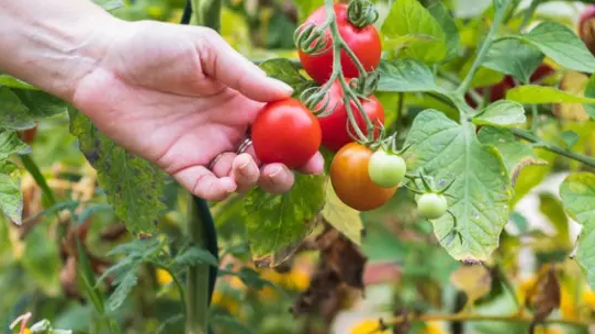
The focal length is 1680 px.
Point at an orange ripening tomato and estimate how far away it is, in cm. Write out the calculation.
Position in the image: (357, 179)
Endpoints: (339, 149), (374, 208)
Size in pixels = sqrt((374 - 339)^2 + (208 - 149)^2) = 69 px
Real size ≈ 4.5 cm
Depth = focal length * real size / size in pixels = 1680 * 4.5 / 69 = 109.6 cm
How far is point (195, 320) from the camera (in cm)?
131.5
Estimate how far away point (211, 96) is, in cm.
118.0
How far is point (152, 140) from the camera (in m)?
1.18
